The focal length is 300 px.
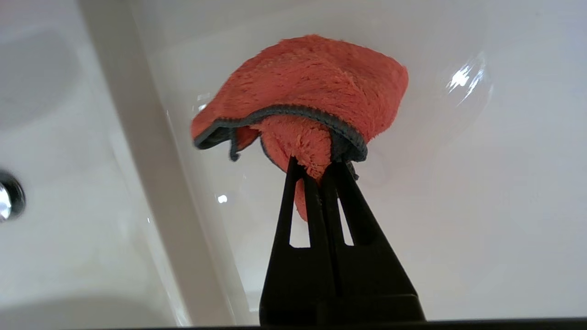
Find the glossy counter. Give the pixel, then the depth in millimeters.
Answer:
(458, 206), 252 millimeters

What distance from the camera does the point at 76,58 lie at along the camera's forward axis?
0.213 metres

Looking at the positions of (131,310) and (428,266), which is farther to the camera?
(131,310)

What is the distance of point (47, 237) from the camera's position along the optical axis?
1.344ft

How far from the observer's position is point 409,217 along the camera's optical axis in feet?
0.859

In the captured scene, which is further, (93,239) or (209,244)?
(93,239)

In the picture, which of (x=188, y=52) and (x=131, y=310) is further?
(x=131, y=310)

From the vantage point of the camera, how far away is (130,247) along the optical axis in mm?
367

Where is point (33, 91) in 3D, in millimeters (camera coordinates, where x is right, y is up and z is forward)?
(-256, 73, 289)

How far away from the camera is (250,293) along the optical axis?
31.1 centimetres

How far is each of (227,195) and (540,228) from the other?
0.902 feet

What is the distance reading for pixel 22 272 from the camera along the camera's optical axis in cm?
43.0

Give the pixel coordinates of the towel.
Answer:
(316,78)

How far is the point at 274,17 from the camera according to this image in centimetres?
24.1

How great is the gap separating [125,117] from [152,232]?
0.316 ft

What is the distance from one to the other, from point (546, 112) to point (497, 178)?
0.059 meters

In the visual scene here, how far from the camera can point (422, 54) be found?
0.230m

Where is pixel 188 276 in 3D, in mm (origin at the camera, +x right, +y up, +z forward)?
(-97, -101, 271)

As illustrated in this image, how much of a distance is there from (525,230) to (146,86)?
1.150ft
